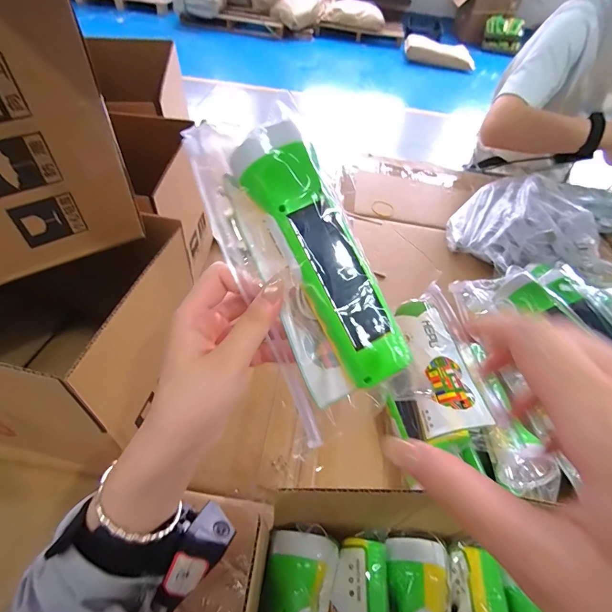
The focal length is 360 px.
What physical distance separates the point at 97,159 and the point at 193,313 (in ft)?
0.442

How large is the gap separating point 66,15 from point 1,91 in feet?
0.184

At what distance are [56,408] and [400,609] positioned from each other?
12.36 inches

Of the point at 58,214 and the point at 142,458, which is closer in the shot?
the point at 142,458

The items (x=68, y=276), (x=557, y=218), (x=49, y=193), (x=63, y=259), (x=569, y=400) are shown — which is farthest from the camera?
(x=557, y=218)

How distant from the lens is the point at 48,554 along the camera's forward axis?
21.6cm

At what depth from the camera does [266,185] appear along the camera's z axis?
0.717 ft

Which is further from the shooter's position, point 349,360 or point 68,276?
point 68,276

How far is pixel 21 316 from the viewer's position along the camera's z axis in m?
0.478

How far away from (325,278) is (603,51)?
3.083ft

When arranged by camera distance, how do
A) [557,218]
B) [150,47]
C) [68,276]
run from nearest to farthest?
[68,276]
[557,218]
[150,47]

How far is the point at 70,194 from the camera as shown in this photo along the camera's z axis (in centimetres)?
26.1

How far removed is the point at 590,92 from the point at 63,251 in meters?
1.055

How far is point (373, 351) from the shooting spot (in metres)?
0.222

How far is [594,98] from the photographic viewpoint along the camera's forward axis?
31.90 inches

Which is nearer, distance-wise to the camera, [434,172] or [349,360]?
[349,360]

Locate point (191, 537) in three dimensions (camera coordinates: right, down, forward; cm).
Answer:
(-7.6, 15.2, 23.8)

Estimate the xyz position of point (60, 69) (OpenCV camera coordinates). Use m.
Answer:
(-0.143, -0.138, 0.212)

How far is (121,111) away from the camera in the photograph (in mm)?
476

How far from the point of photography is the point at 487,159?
1.035 metres

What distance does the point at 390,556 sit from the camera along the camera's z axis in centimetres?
27.0

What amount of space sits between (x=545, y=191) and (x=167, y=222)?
0.616 metres

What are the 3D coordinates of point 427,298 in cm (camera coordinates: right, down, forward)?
(16.3, -1.1, 48.5)
